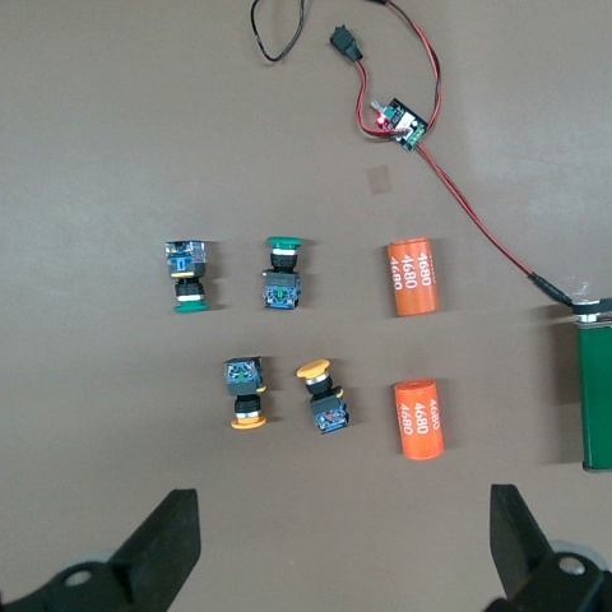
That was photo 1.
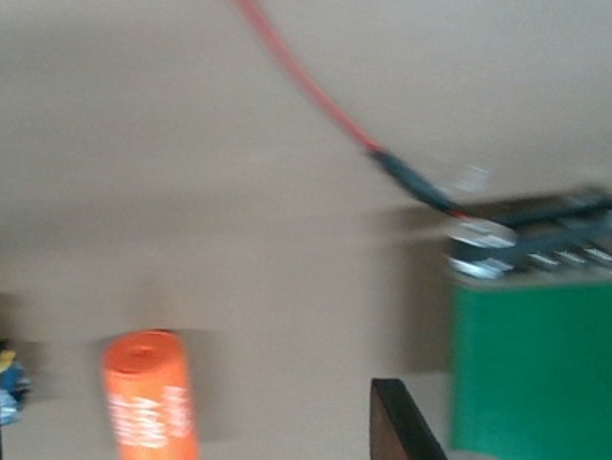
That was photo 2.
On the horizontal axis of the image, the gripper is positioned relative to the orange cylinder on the right.
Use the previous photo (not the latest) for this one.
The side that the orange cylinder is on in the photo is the right.
